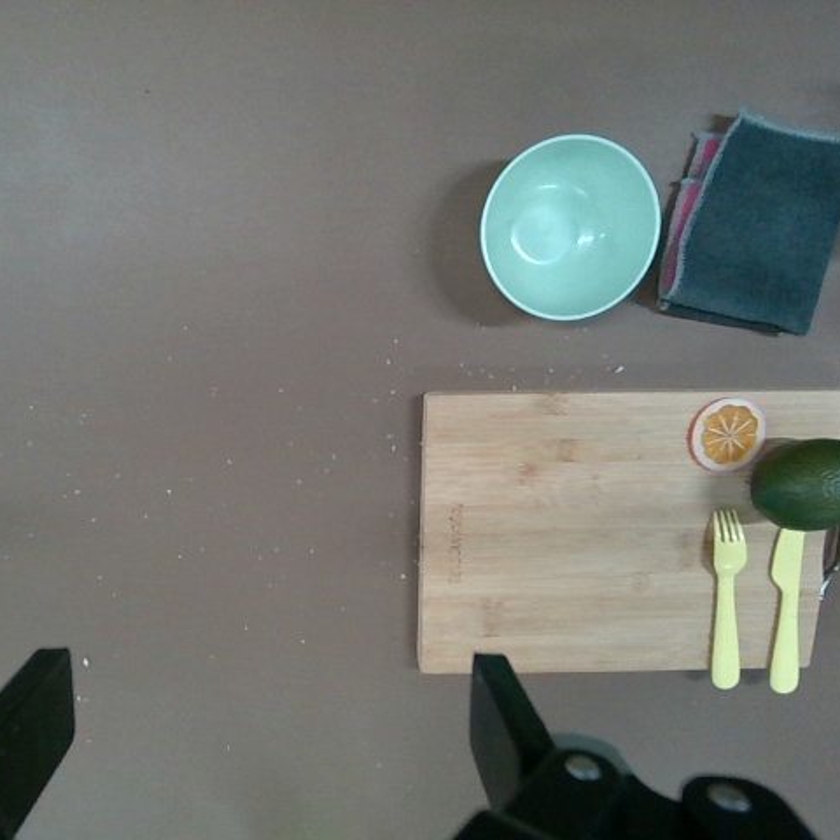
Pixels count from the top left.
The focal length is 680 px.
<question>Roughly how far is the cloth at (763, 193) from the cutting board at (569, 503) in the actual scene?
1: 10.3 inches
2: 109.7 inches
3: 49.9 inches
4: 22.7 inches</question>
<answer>1</answer>
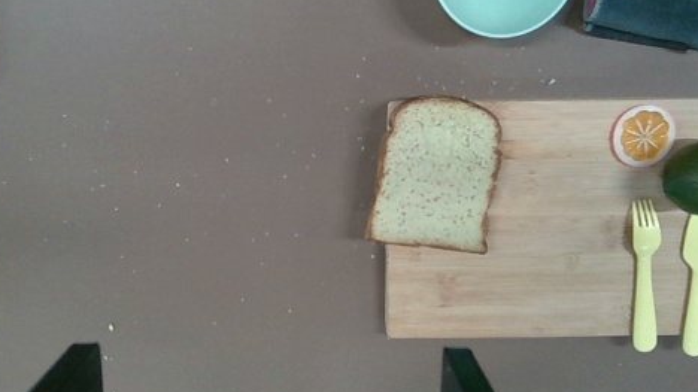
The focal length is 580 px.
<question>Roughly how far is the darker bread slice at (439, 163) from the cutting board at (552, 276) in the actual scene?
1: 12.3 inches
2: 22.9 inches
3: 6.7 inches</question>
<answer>3</answer>
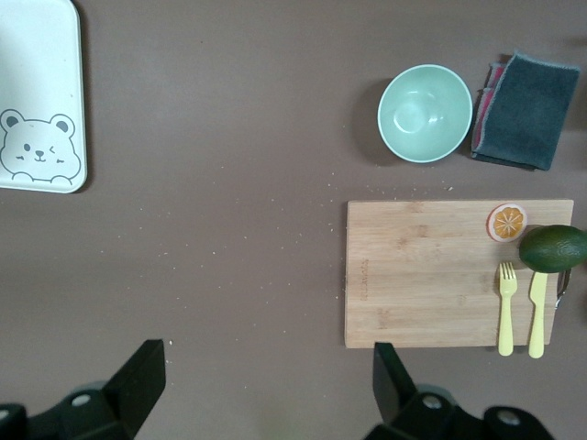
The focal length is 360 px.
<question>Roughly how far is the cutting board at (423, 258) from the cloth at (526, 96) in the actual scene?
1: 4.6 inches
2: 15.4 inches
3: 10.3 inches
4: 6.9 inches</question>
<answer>3</answer>
